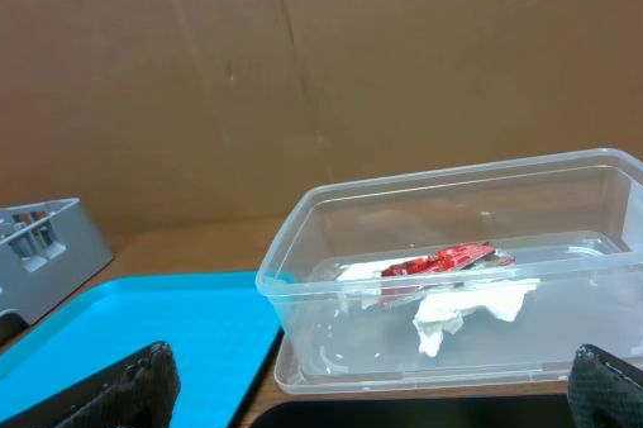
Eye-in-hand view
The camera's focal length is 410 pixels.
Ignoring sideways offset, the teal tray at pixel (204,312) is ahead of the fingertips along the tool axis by 29 centimeters.
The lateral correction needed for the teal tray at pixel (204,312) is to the left.
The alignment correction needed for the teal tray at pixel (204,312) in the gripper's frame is 19 centimeters left and 21 centimeters down.
